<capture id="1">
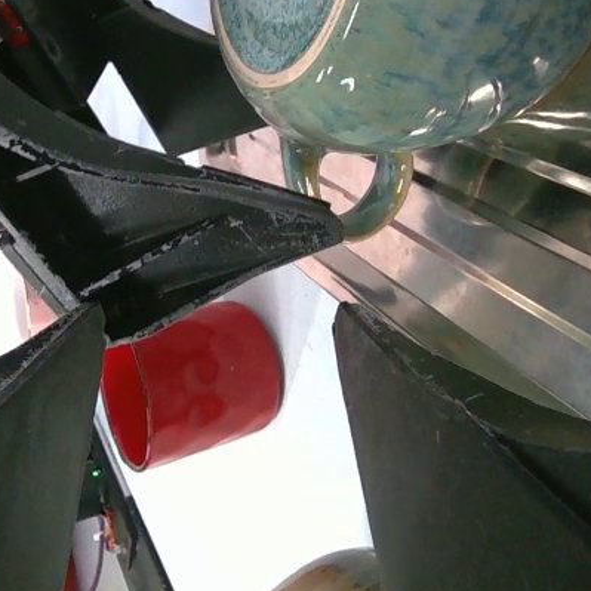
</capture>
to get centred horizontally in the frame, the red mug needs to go right.
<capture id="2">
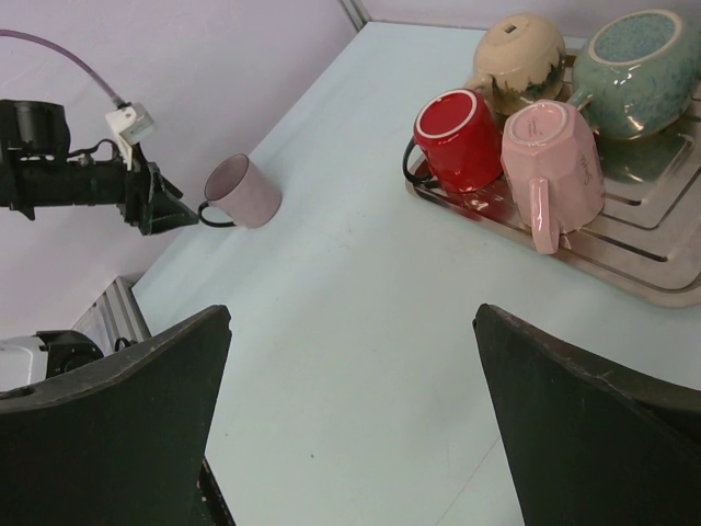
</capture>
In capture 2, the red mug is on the right.
